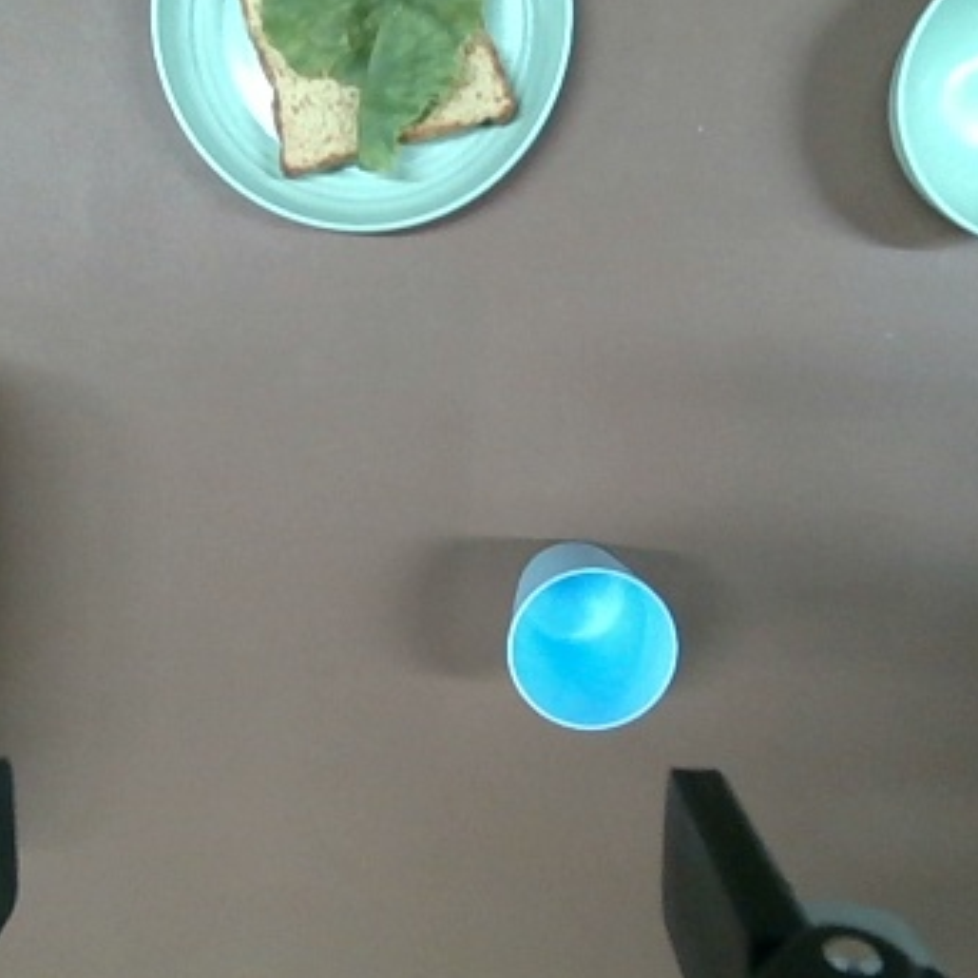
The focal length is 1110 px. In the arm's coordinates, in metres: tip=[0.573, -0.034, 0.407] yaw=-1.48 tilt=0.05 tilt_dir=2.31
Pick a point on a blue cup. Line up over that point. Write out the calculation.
Blue cup: at (594, 642)
Spot straight below the gripper: (421, 438)
Error right in the image ≈ 0.088 m
Error up in the image ≈ -0.105 m
Image right, in the arm's axes = (cos(yaw), sin(yaw)) = (cos(-1.48), sin(-1.48)) = (0.091, -0.996)
Image up, in the arm's axes = (-sin(yaw), cos(yaw)) = (0.996, 0.091)
Move = error right × image right + error up × image up = 0.088 × (0.091, -0.996) + (-0.105) × (0.996, 0.091) = (-0.097, -0.097) m
New position = tip + move = (0.573, -0.034) + (-0.097, -0.097) = (0.476, -0.131) m
Distance to move = √((-0.097)² + (-0.097)²) = 0.137 m
Lined up before the move (within 0.02 m)? 0.137 ≥ 0.02, so no
